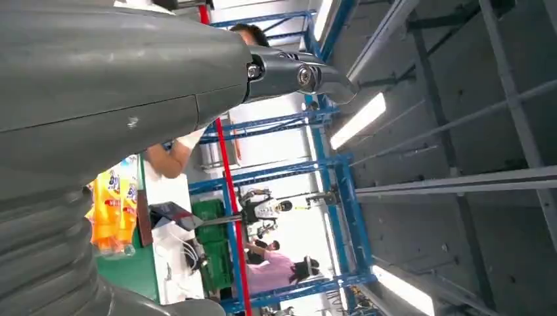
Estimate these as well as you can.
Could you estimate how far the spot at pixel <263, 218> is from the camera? 334.8cm.
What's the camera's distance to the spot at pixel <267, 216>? 337.9cm.
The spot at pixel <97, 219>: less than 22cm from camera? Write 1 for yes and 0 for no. 0
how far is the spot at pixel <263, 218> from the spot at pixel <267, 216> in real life 5.7cm.
